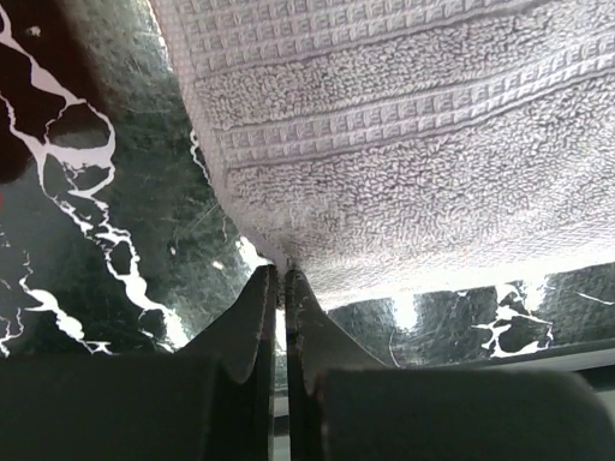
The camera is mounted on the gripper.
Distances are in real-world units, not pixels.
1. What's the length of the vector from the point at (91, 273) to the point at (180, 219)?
4.0 centimeters
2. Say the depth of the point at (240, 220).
14.2 centimeters
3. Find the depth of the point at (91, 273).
15.3 centimeters
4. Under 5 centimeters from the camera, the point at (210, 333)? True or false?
false
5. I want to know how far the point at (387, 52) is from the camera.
11.3 centimeters
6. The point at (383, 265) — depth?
15.8 centimeters
